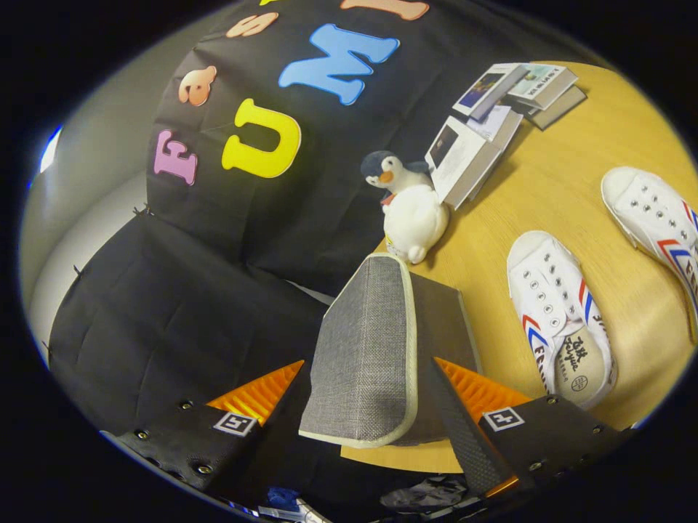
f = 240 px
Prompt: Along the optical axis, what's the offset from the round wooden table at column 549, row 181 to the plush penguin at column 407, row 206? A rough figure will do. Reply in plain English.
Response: How much farther the plush penguin at column 407, row 206 is than the round wooden table at column 549, row 181 from the camera: 227 millimeters.

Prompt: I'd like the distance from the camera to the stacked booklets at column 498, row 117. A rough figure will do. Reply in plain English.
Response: The stacked booklets at column 498, row 117 lies at roughly 311 millimeters from the camera.

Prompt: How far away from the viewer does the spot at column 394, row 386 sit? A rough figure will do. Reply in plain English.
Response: The spot at column 394, row 386 sits 162 millimeters from the camera.

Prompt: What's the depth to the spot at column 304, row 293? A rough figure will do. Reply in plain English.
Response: The range from the camera to the spot at column 304, row 293 is 1149 millimeters.

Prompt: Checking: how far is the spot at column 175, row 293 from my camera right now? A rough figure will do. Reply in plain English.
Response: The range from the camera to the spot at column 175, row 293 is 850 millimeters.

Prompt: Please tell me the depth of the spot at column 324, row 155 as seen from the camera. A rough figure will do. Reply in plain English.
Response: The estimated depth of the spot at column 324, row 155 from the camera is 760 millimeters.

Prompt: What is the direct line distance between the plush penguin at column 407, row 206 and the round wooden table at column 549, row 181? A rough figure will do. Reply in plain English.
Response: The real-world distance between the plush penguin at column 407, row 206 and the round wooden table at column 549, row 181 is approximately 289 millimeters.

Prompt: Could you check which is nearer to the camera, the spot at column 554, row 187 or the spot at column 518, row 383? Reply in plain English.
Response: Looking at the spot at column 554, row 187 and the spot at column 518, row 383, what sits nearer the lens is the spot at column 518, row 383.

